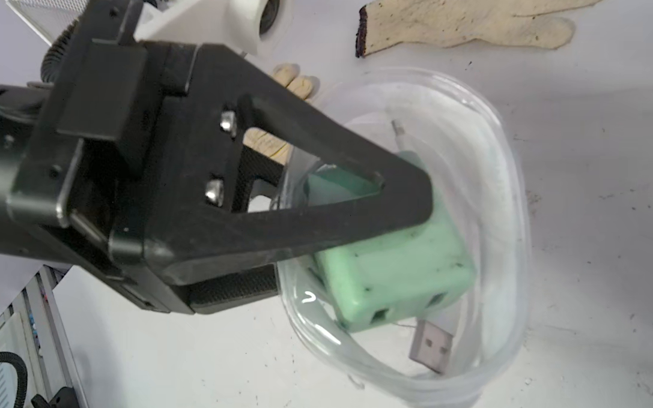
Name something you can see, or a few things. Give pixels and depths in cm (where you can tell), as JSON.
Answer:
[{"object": "clear oval case", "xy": [501, 219]}, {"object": "mint-green plug adapter", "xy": [402, 269], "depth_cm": 12.0}]

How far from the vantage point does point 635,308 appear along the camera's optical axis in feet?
0.858

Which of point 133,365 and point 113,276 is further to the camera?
point 133,365

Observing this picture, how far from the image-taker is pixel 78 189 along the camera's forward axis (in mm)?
84

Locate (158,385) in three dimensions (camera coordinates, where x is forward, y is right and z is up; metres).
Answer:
(0.364, -0.163, -0.164)

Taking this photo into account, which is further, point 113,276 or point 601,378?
point 601,378

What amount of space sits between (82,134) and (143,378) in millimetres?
362

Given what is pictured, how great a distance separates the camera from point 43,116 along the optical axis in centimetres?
8.6

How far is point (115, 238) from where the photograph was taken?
0.301 feet

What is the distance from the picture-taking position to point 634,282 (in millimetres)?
268

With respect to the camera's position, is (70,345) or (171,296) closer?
(171,296)

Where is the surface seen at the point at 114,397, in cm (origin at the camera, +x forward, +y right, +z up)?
(37.6, -21.7, -18.4)

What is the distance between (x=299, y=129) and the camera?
12.3cm

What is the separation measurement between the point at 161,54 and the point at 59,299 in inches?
20.17

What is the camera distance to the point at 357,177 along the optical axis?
0.437 feet

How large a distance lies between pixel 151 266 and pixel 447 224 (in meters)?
0.087

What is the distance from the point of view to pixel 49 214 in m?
0.079
